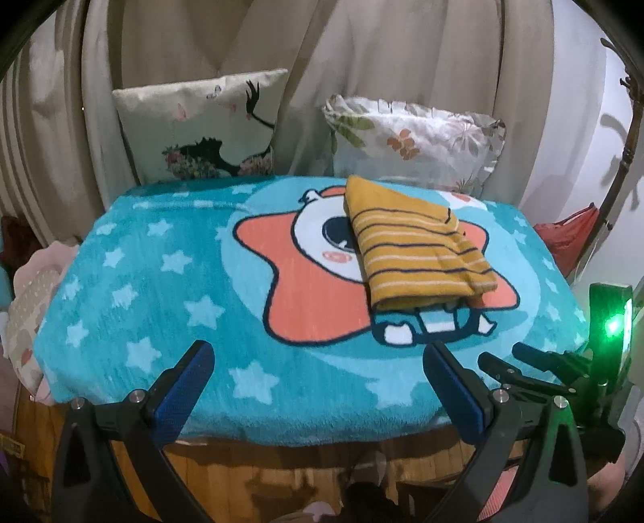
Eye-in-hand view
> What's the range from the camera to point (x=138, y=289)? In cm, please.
30.2
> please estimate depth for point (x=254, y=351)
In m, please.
0.264
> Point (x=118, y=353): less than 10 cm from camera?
No
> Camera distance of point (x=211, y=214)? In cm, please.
42.9
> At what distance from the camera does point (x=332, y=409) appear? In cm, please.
22.8
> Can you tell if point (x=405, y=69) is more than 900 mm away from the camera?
No
